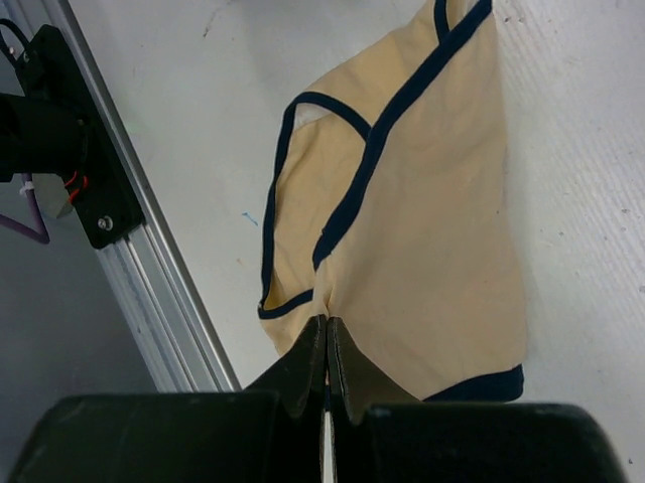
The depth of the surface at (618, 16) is 7 inches.
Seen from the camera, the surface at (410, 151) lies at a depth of 9 inches.
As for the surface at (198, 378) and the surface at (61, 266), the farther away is the surface at (61, 266).
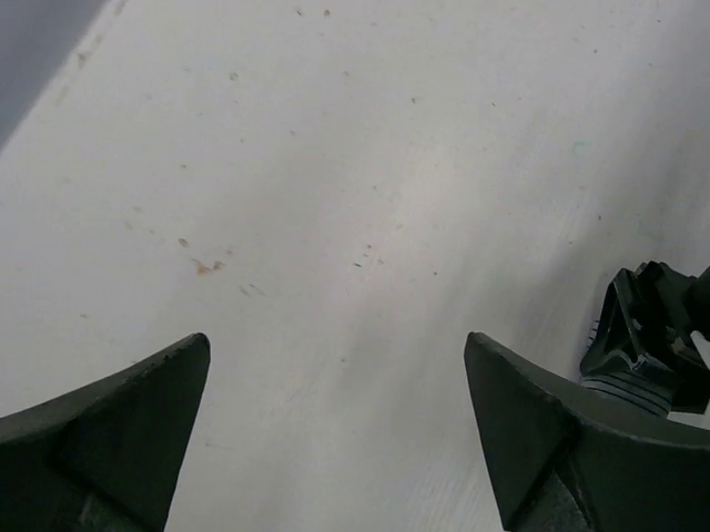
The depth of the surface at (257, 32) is 16 inches.
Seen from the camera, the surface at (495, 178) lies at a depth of 15 inches.
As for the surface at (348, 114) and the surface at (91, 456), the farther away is the surface at (348, 114).
